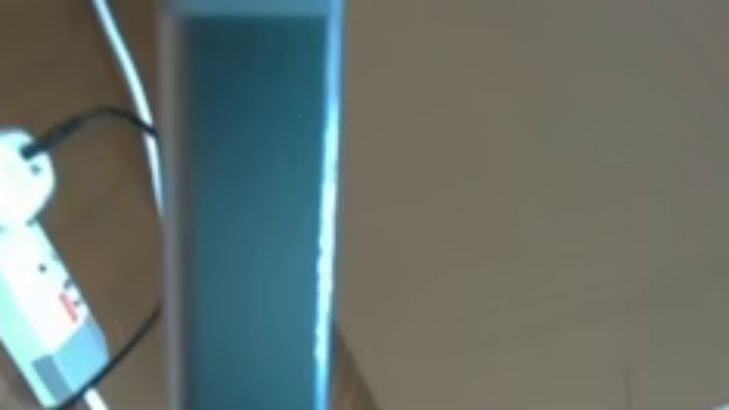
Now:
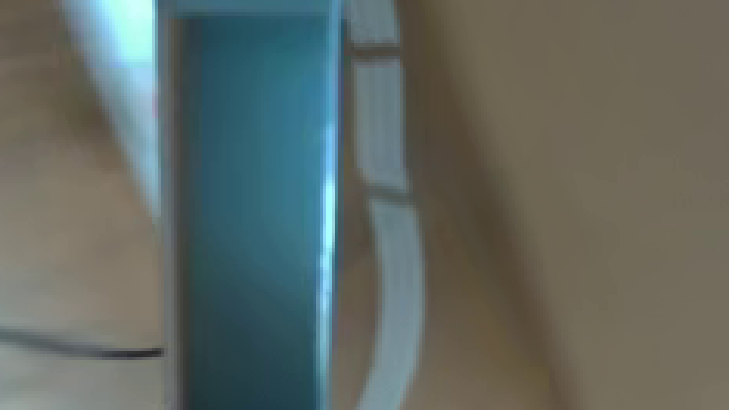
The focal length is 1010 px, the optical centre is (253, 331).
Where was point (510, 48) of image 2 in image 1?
hidden
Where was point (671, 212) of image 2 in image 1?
[434, 227]
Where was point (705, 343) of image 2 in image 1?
[484, 338]
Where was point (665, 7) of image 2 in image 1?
[397, 48]
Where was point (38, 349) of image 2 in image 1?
out of view
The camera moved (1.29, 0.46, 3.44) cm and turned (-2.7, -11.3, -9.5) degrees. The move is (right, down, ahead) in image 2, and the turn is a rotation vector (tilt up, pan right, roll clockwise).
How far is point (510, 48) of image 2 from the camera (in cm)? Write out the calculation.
Match in image 1: hidden, so can't triangulate
Estimated depth ≈ 82.3 cm
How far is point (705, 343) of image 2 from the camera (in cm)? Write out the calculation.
Match in image 1: (484, 338)
Lens distortion: small
Corrected for the turn = (484, 338) rotated by (2.7, 11.3, 9.5) degrees = (705, 347)
Disparity in y = 347 - 343 = 4 px, too small to triangulate
Estimated depth ≈ 84.9 cm
